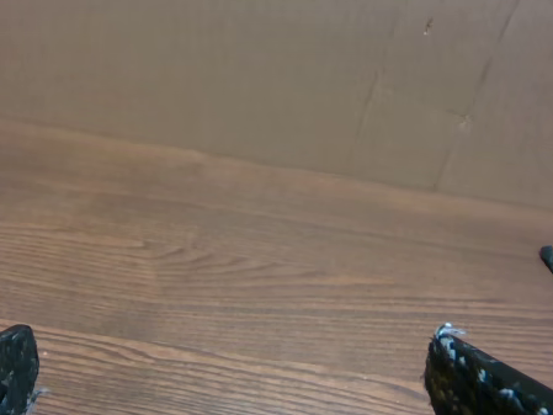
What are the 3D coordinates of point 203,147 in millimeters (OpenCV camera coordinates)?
(-113, -93, 612)

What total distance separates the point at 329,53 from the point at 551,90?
317mm

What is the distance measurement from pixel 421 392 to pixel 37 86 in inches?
24.09

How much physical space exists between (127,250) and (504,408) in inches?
13.78

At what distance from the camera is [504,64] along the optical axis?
576 mm

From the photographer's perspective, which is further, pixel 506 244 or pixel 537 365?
pixel 506 244

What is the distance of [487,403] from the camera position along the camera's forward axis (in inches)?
3.07

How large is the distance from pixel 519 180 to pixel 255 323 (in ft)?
1.748

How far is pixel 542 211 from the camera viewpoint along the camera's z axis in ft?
2.209

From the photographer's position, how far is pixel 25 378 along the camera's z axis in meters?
0.084

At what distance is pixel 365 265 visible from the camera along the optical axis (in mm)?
437

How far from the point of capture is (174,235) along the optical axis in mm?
410

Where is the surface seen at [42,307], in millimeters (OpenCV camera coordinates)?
(-182, 77, 293)

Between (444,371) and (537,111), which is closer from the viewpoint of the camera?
(444,371)

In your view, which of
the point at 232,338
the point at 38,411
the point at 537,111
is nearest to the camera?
the point at 38,411

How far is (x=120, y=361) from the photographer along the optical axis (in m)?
0.269

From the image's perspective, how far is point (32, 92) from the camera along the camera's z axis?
0.562m

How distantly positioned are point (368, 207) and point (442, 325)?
0.213 meters

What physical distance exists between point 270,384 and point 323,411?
0.129ft

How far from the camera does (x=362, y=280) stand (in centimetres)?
41.4

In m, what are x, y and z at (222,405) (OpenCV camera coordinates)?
(-0.036, 0.131, 0.260)

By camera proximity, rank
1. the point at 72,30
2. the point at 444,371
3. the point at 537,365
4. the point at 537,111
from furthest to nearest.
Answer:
the point at 537,111 > the point at 72,30 > the point at 537,365 > the point at 444,371

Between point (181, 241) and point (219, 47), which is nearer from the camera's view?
point (181, 241)
